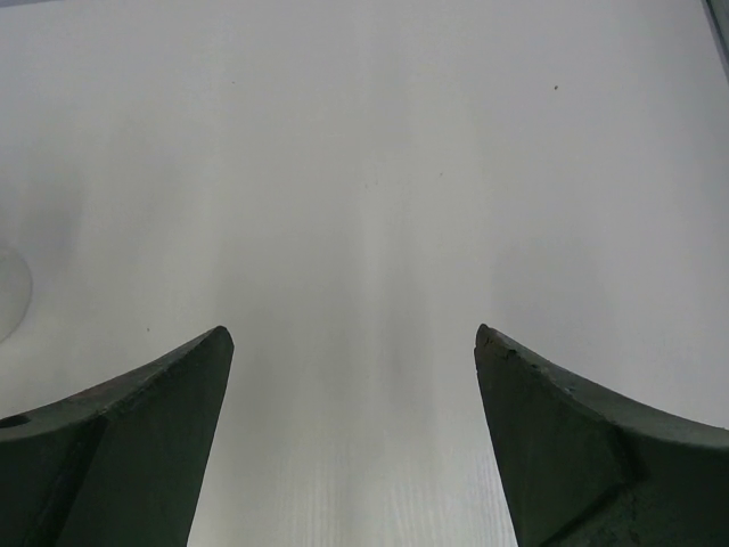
Looking at this photo, what's the depth of the surface at x=540, y=300 in centimetres? Round it. Reply in plain English. -> The surface at x=540, y=300 lies at roughly 31 cm from the camera.
From where the camera is, is the surface at x=247, y=473 the more distant one compared to the surface at x=54, y=184? Answer yes or no. -> no
If I'm looking through this camera, how far away is the surface at x=367, y=105 in centimetres? Round it. Reply in plain English. -> The camera is separated from the surface at x=367, y=105 by 38 cm.
The surface at x=638, y=504 vs the surface at x=68, y=209: is the first one farther from the camera? Answer yes or no. -> no
The surface at x=655, y=119 is how far from the camera in centimetres? Round it. Reply in plain English. -> The depth of the surface at x=655, y=119 is 34 cm.
How much distance lies between the surface at x=655, y=119 and the surface at x=367, y=105, point to point in centimetres? Round it. Reply in plain English. -> The distance from the surface at x=655, y=119 to the surface at x=367, y=105 is 23 cm.
